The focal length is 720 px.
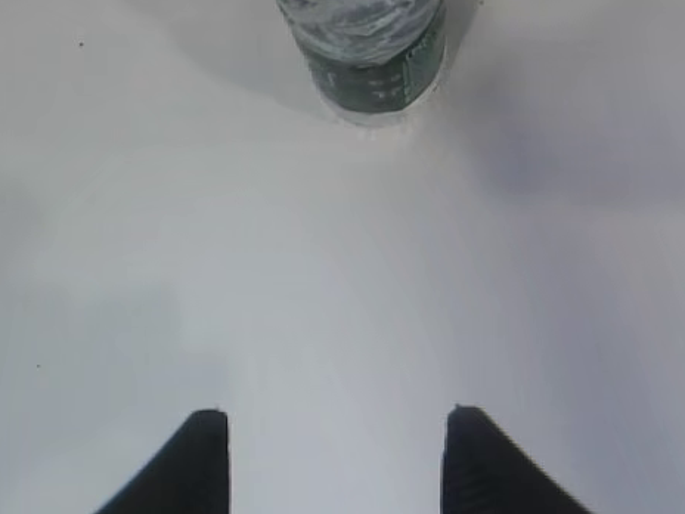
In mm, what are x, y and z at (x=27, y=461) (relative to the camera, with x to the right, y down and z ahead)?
(-150, 97, 343)

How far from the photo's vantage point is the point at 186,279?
0.344 metres

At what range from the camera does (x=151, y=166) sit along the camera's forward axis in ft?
1.166

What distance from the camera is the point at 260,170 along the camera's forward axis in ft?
1.137

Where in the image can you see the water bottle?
(358, 15)

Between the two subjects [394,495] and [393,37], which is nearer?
[393,37]

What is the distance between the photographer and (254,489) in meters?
0.324

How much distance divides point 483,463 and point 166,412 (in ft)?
0.862

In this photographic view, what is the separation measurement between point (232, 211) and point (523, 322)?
143 millimetres

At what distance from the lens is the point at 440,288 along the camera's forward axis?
12.79 inches

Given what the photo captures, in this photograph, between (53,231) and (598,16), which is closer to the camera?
(598,16)

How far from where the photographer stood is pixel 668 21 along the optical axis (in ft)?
1.076

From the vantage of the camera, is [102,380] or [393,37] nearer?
[393,37]

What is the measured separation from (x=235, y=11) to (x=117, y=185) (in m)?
0.104

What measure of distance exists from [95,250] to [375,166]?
0.468ft

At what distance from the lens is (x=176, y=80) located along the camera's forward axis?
0.360 metres

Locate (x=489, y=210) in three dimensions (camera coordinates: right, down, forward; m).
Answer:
(0.065, -0.021, 0.327)

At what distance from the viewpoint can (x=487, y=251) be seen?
0.324 m
